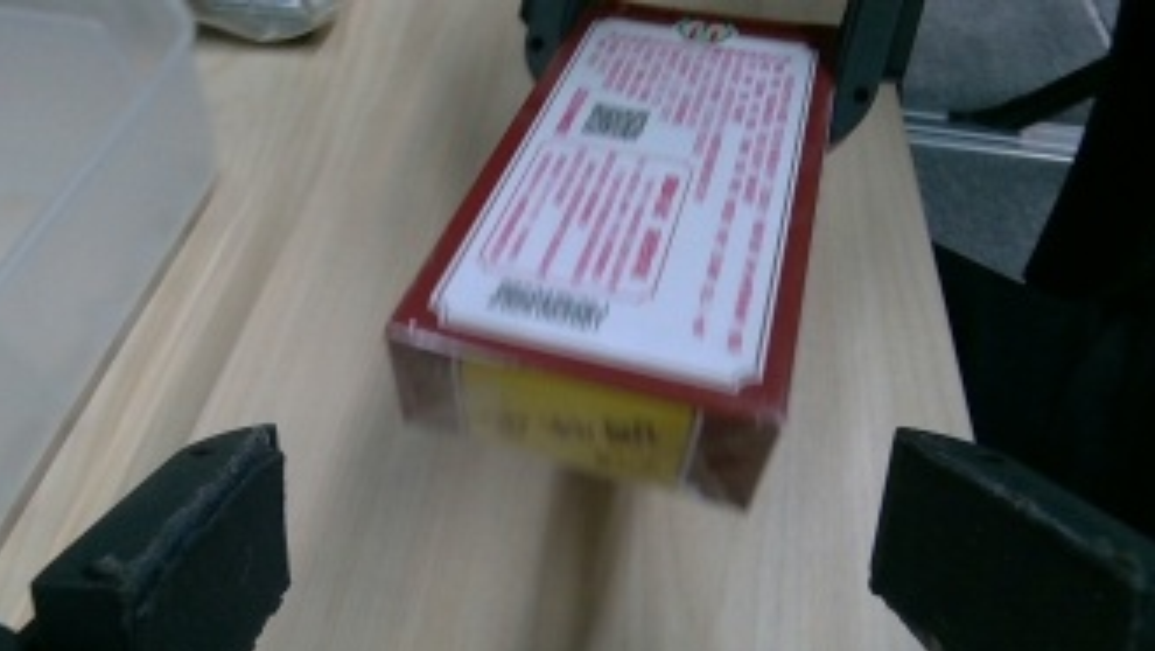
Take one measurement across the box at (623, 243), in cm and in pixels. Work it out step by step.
Real span ≈ 5.9 cm
Edges: (453, 218), (802, 270)
Span in pixels = sqrt((802 - 453)^2 + (270 - 218)^2) = 353 px
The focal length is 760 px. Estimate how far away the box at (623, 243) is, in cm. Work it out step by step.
Depth = focal length * real span / span in pixels = 760 * 5.9 / 353 = 12.7 cm
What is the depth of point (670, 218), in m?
0.131
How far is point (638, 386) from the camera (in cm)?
11.0
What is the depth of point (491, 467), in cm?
18.9
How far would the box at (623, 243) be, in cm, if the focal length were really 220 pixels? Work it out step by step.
Depth = focal length * real span / span in pixels = 220 * 5.9 / 353 = 3.7 cm
